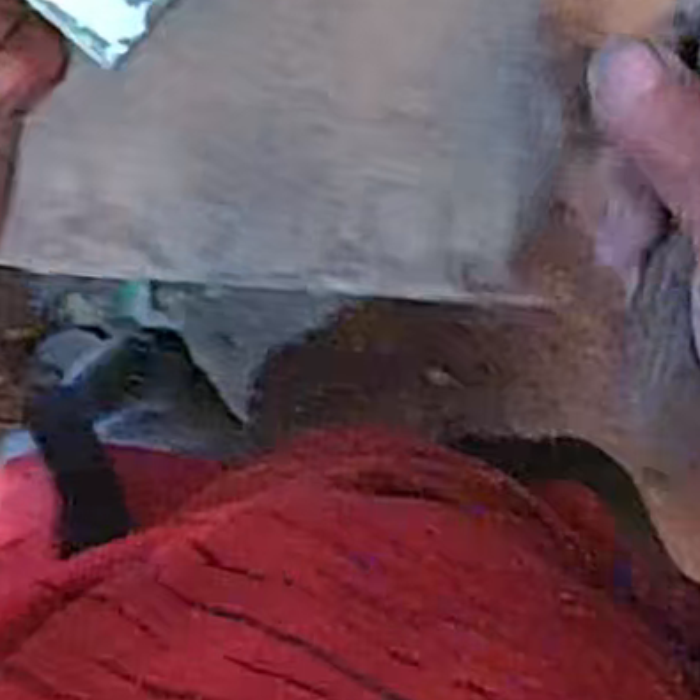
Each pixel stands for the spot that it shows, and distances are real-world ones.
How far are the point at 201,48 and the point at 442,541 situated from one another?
0.322 meters

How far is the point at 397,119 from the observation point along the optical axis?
0.640m

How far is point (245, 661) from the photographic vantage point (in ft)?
1.108

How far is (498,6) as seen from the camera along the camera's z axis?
639 millimetres

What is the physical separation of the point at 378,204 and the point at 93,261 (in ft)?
0.462

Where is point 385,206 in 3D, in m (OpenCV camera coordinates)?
(0.018, -0.072, 0.640)

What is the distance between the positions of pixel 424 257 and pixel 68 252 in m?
0.172

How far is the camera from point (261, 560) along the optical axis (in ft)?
1.265

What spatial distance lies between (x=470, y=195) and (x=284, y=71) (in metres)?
0.111

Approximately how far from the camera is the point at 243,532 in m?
0.403

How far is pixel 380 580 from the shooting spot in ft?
1.227

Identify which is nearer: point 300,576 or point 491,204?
point 300,576

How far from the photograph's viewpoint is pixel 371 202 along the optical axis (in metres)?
0.639

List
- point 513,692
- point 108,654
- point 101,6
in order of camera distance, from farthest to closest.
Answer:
point 108,654 > point 513,692 > point 101,6

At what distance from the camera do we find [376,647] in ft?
1.111

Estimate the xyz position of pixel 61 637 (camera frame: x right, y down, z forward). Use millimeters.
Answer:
(-78, 77, 365)

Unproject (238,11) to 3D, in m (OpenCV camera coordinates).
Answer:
(-0.055, -0.167, 0.628)

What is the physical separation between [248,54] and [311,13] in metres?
0.037

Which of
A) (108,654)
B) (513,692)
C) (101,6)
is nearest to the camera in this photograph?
(101,6)

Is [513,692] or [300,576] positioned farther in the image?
[300,576]

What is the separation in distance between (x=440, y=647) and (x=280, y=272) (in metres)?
0.327

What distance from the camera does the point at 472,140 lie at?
25.12 inches
